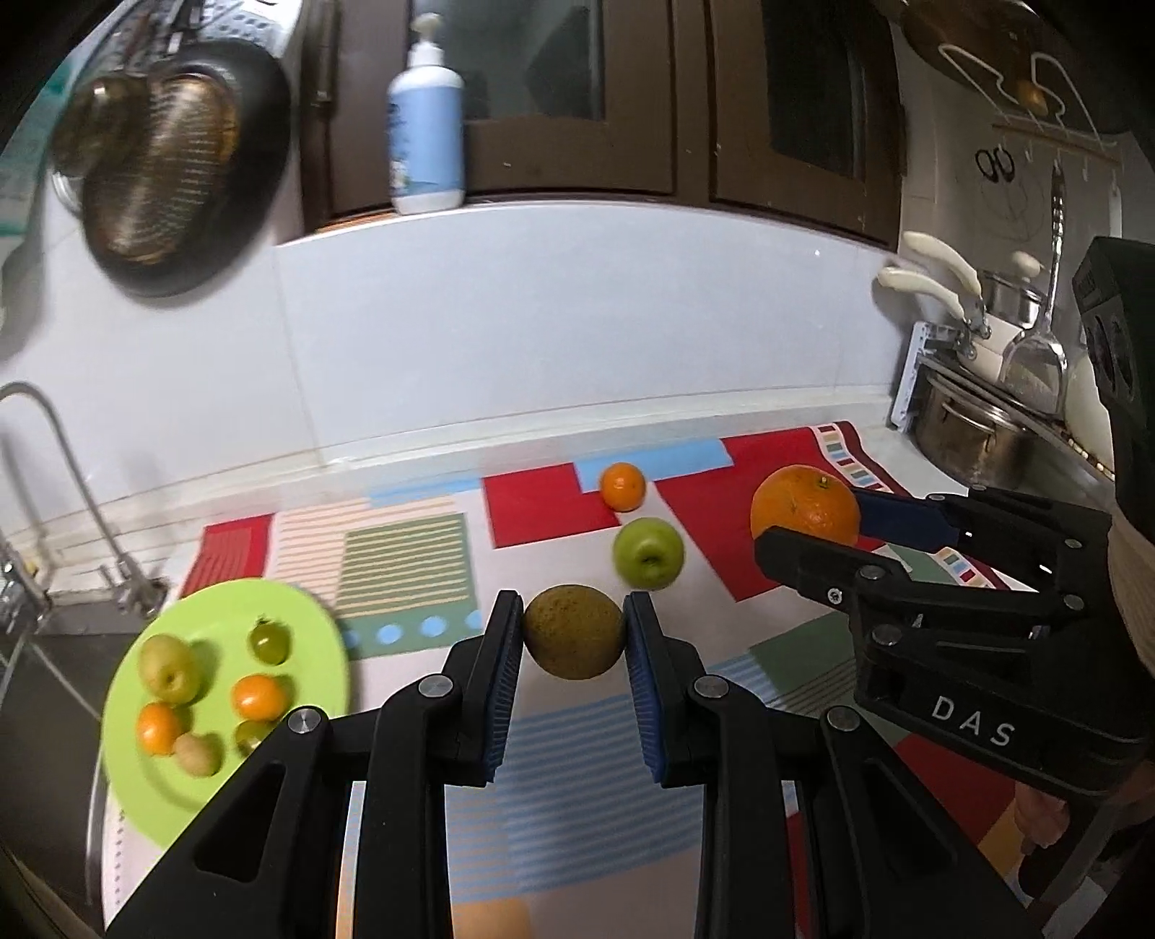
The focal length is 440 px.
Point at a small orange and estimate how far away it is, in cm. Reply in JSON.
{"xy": [622, 487], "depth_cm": 36.0}
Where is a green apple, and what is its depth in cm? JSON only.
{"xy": [649, 552], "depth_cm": 28.1}
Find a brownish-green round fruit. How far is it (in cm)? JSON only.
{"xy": [574, 631], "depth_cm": 10.4}
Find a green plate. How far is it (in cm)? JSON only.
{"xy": [216, 614], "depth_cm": 24.9}
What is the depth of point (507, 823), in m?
0.17
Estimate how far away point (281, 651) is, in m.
0.23
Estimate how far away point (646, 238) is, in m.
0.34
